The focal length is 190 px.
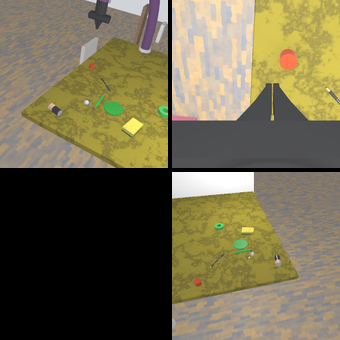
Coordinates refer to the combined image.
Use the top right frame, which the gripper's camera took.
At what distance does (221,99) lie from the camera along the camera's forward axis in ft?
4.997

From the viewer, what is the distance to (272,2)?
0.332m

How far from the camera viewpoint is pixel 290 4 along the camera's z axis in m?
0.330

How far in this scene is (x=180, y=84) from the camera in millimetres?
1489

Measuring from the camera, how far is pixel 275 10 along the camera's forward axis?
338 mm

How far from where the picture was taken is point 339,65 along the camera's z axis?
377mm

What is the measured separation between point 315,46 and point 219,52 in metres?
1.034

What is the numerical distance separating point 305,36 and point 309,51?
3.2cm

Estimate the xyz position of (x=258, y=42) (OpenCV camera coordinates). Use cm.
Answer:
(0.6, -8.2, 37.2)

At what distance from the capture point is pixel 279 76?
1.333 ft

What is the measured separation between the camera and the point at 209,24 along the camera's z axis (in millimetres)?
1225

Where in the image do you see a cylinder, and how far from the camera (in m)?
[288,59], 0.356 m

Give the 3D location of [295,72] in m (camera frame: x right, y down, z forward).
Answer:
(0.085, -0.025, 0.397)
